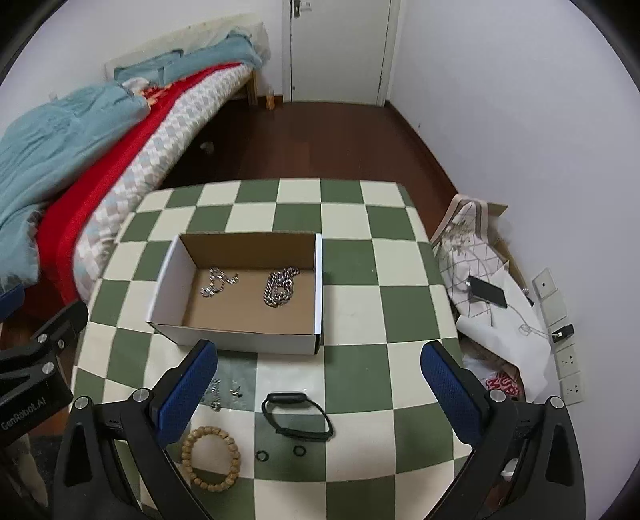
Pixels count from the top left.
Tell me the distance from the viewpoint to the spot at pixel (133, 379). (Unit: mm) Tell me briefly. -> Somewhere near 218 millimetres.
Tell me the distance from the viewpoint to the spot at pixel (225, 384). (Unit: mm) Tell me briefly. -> Somewhere near 232 millimetres.
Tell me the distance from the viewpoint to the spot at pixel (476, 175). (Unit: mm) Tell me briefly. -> Somewhere near 843 millimetres.
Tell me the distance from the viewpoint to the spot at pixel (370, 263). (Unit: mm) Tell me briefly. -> Somewhere near 326 millimetres.
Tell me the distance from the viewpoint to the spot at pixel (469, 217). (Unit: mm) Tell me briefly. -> Somewhere near 630 millimetres.
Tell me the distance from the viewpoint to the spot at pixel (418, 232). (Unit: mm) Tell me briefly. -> Somewhere near 363 millimetres.
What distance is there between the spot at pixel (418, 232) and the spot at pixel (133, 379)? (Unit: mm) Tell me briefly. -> Close to 454 millimetres.
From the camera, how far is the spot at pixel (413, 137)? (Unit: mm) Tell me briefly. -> 1391 millimetres, roughly.
